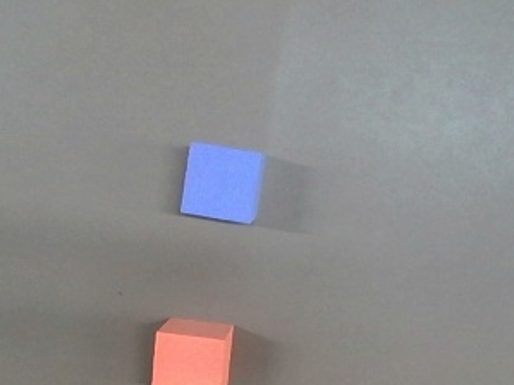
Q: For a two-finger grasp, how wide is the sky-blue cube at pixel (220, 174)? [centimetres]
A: 6.3 centimetres.
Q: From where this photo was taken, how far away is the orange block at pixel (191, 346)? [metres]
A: 0.589 metres.
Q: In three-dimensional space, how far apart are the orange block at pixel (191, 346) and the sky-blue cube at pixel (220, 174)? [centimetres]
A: 15.3 centimetres.
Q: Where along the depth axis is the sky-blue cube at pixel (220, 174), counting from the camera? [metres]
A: 0.561 metres.
